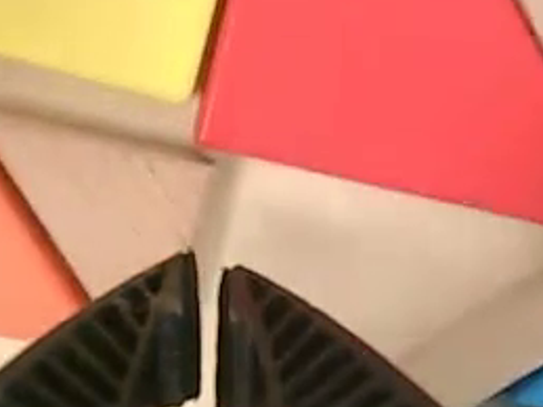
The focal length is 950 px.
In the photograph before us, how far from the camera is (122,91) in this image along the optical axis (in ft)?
0.444

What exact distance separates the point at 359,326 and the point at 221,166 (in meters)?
0.034

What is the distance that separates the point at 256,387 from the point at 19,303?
0.045 meters

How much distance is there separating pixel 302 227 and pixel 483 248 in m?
0.028

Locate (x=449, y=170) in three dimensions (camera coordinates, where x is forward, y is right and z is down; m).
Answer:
(0.139, 0.026, -0.005)

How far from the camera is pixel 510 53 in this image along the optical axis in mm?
136

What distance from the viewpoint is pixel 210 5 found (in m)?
0.128

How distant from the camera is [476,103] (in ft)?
0.450

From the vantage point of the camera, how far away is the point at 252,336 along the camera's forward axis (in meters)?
0.110

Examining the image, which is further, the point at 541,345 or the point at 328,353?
the point at 541,345

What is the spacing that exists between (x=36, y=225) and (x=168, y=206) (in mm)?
19

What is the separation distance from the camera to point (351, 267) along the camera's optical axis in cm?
14.8

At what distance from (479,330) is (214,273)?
1.62 inches

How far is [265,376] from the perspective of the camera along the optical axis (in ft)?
0.347

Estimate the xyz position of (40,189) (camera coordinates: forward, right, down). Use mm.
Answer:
(137, -33, -2)

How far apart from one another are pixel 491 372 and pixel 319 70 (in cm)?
5.3

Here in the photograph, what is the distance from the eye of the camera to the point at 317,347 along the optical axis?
0.108m

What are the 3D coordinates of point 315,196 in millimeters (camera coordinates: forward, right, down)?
(144, 7, -1)

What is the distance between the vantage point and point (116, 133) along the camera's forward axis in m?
0.137

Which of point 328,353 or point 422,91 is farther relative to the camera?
point 422,91
